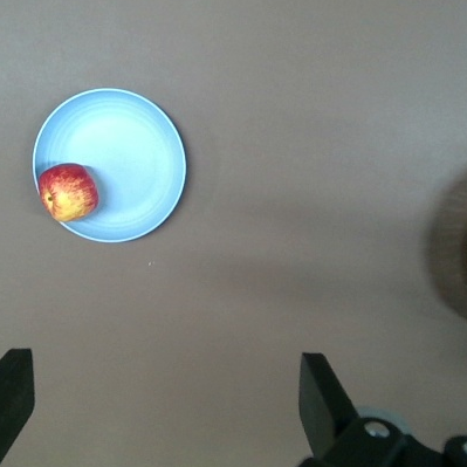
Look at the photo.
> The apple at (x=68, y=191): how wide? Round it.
Approx. 7 cm.
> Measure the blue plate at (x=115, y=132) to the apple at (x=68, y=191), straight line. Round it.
Approx. 10 cm.
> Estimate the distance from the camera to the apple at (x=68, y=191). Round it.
Approx. 55 cm.
